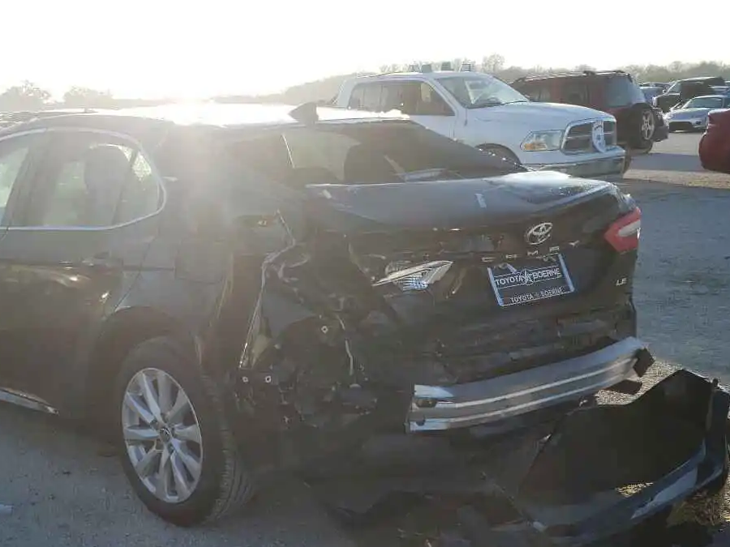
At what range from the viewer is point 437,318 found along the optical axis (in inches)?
148

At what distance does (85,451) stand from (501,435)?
2551 mm

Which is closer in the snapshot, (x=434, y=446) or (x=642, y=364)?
(x=434, y=446)

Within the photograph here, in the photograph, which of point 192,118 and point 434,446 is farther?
point 192,118

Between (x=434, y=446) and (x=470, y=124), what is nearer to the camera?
(x=434, y=446)

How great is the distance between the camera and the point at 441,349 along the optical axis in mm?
3730

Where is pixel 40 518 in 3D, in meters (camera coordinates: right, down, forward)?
(-1.44, 1.09, 4.58)

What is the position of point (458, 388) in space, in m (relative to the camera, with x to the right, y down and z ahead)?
(0.32, 0.40, 3.70)

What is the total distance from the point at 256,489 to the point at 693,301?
550cm

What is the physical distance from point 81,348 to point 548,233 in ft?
6.95

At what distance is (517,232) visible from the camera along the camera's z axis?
157 inches

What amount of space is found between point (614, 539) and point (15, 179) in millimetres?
3433

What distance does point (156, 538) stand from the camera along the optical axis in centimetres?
434

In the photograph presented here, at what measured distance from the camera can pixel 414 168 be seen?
493cm

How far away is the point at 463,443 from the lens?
371 centimetres

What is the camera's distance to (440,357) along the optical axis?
3722mm

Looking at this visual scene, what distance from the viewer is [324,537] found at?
4.35 meters

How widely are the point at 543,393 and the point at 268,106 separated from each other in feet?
7.85

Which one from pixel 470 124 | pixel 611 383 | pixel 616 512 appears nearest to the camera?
pixel 616 512

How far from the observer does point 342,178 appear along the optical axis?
479 cm

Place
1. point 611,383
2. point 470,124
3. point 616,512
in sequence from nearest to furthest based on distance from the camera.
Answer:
point 616,512 < point 611,383 < point 470,124

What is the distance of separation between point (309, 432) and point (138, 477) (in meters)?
1.12

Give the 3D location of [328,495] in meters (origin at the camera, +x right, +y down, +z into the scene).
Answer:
(-0.13, 0.82, 3.88)
